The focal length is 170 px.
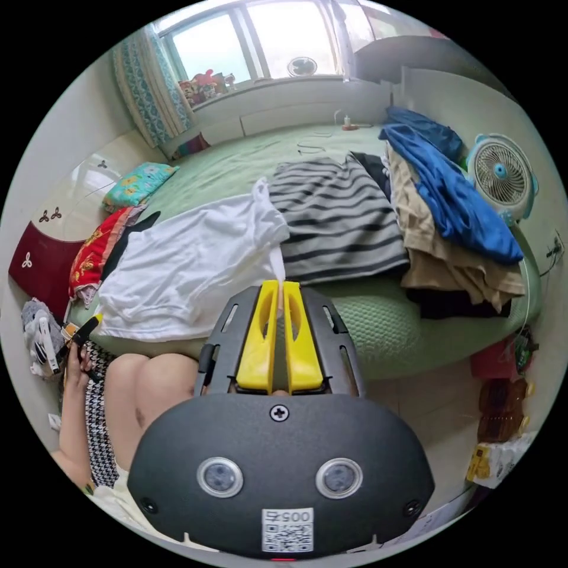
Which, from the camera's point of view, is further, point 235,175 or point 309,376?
point 235,175

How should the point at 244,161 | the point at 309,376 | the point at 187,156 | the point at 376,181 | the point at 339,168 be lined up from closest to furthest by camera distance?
the point at 309,376 < the point at 376,181 < the point at 339,168 < the point at 244,161 < the point at 187,156

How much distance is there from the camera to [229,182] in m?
0.469

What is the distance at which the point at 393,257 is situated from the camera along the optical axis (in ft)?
0.608

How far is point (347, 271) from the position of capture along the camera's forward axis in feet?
0.682

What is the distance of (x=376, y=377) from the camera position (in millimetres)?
200

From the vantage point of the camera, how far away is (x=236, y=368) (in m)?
0.063

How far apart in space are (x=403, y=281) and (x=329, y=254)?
10.8cm

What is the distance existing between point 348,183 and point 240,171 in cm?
43.5

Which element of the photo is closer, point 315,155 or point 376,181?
point 376,181

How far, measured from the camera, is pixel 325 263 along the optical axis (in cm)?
21.8

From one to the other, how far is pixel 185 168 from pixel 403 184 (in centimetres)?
125.0

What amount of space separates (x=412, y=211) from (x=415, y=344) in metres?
0.173

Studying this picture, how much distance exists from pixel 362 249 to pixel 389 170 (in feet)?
0.699

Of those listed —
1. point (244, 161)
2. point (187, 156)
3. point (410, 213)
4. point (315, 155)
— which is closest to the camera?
point (410, 213)

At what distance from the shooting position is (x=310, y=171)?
332 millimetres

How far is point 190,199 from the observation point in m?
0.475

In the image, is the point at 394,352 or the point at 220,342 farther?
the point at 394,352

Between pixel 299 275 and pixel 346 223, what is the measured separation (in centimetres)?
11.0

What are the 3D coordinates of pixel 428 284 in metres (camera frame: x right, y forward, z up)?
(0.169, 0.152, 0.002)

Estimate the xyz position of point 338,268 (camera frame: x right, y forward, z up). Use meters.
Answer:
(0.069, 0.211, 0.025)

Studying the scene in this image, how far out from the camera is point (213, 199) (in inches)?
16.55

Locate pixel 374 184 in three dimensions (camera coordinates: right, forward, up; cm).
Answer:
(16.7, 25.0, 19.1)
